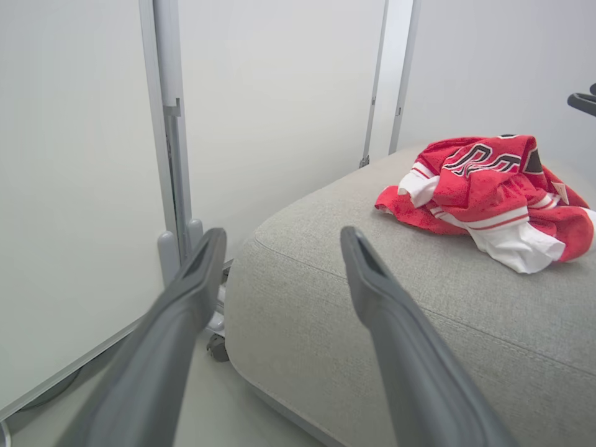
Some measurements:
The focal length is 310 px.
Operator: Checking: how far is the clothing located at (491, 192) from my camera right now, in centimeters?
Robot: About 32.2cm.
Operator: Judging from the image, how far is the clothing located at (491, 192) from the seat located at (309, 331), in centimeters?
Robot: Somewhere around 25.4cm.
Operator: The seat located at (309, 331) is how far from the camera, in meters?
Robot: 0.364m or so.
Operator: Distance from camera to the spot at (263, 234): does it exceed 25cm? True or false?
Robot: true
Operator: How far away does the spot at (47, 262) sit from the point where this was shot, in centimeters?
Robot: The depth is 44.6cm.
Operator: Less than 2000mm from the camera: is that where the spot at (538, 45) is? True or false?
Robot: true
